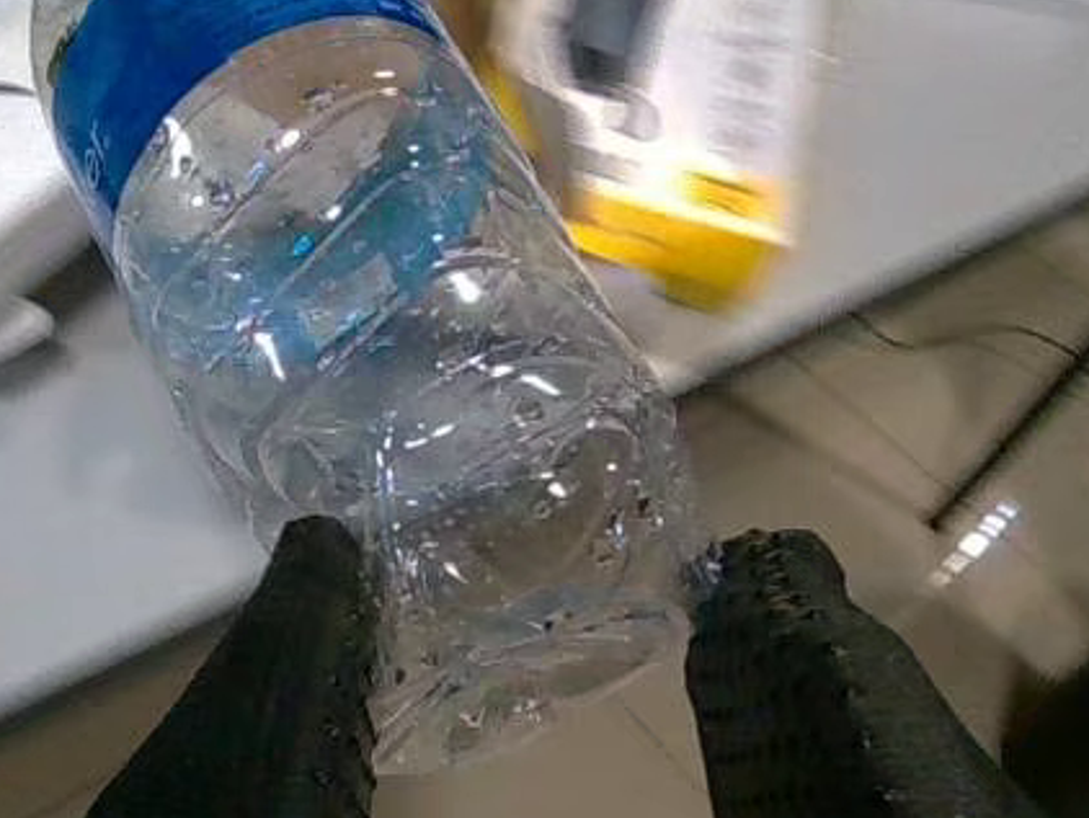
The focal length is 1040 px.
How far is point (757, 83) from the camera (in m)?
0.281
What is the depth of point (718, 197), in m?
0.268
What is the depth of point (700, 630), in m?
0.102
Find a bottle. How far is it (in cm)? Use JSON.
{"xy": [375, 326], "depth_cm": 10.6}
